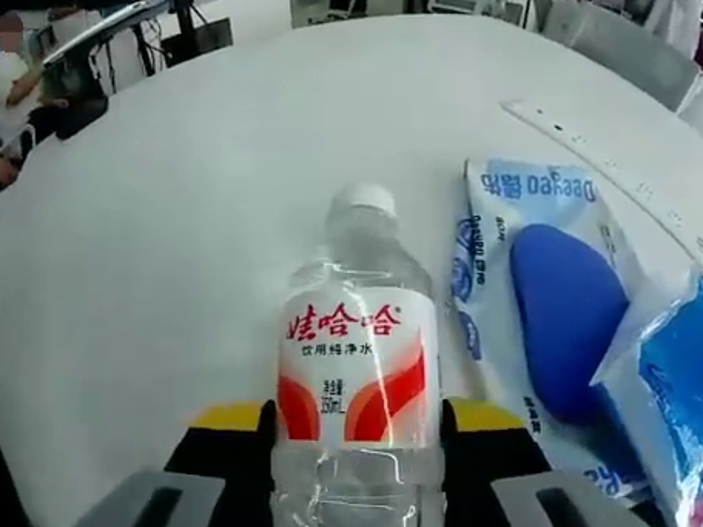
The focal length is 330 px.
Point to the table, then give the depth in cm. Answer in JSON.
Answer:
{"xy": [185, 190], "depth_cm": 22.5}

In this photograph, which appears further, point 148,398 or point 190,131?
point 190,131

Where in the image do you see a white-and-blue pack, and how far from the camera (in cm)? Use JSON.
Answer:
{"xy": [549, 305], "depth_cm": 14.4}

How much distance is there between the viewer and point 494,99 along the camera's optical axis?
1.039 feet

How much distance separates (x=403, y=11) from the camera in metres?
2.916

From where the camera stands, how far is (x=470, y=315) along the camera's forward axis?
0.149 meters

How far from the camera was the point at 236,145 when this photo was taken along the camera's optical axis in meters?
0.257

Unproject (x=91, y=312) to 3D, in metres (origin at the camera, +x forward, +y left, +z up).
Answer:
(0.161, 0.169, -0.033)

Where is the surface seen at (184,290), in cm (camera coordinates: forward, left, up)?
(17.3, 9.8, -1.6)

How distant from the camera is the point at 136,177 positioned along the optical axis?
0.787ft

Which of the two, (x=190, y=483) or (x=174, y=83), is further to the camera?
(x=174, y=83)

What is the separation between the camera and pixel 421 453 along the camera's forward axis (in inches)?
3.10

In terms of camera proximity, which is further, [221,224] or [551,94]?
[551,94]

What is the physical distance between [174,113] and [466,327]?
37.0cm

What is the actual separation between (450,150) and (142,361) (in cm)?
26.6

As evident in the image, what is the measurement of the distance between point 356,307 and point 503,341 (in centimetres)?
8.3

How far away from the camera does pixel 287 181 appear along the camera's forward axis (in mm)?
226

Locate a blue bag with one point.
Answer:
[696,390]

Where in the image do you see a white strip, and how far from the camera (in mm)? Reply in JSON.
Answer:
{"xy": [602, 167], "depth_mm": 248}

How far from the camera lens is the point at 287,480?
75mm

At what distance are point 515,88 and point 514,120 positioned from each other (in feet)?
0.364

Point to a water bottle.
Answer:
(356, 390)
